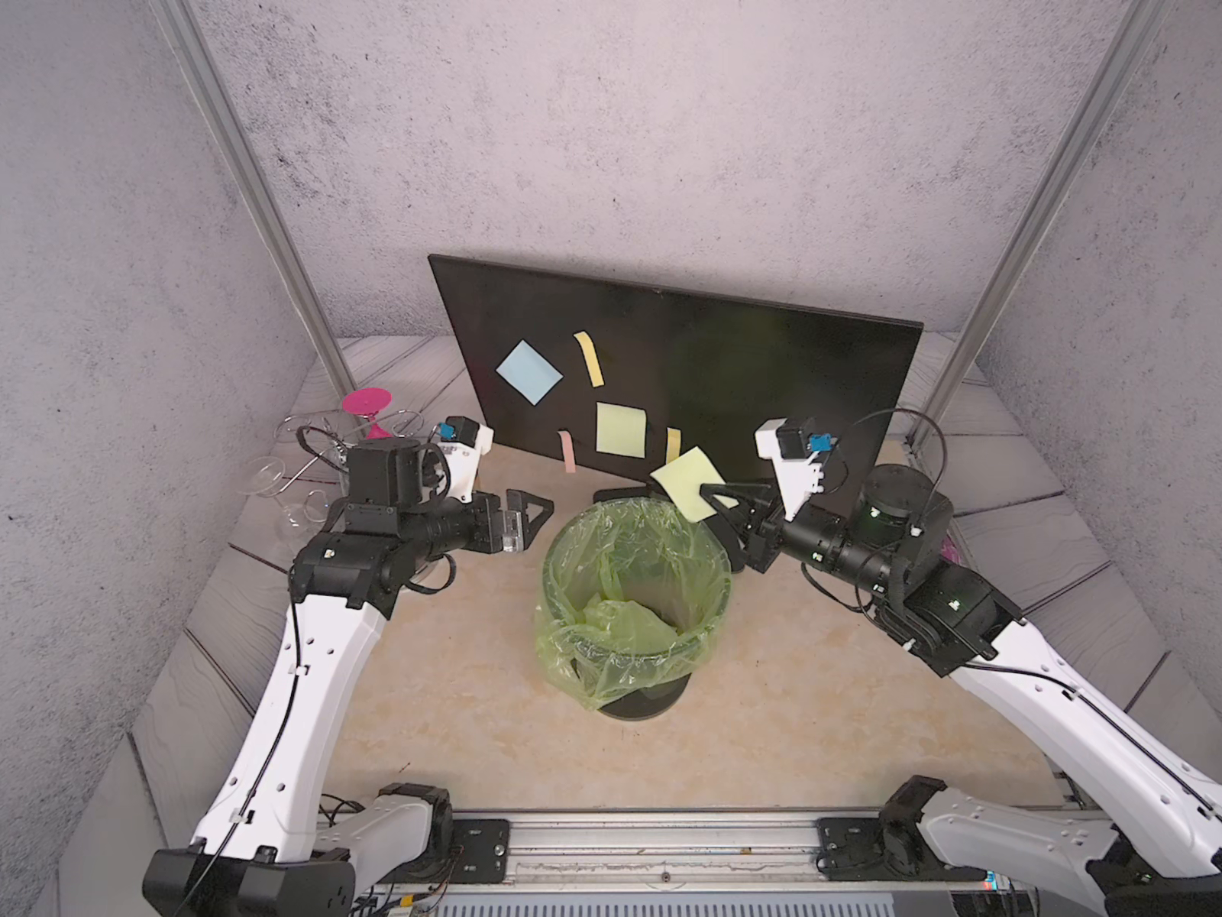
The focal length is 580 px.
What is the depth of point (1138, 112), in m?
0.741
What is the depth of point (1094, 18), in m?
0.727
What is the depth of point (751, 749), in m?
0.836
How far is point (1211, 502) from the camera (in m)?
0.656
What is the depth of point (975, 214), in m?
0.909
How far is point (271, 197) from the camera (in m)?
0.879
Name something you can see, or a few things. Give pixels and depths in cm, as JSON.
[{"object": "green square sticky note", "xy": [621, 429], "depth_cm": 82.9}, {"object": "small pink strip note", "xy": [569, 455], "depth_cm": 93.2}, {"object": "yellow strip sticky note", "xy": [596, 374], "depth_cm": 77.2}, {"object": "green plastic bin liner", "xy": [635, 588], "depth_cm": 88.3}, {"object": "aluminium base rail", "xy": [496, 852], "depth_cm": 74.0}, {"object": "pink wine glass", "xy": [369, 400], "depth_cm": 91.0}]
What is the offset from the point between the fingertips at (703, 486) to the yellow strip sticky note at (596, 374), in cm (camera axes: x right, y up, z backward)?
-12.1, 14.9, -14.8
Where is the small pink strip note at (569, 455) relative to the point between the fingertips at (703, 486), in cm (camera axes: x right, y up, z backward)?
-16.9, 4.7, -30.7
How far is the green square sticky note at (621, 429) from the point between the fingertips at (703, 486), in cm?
23.5
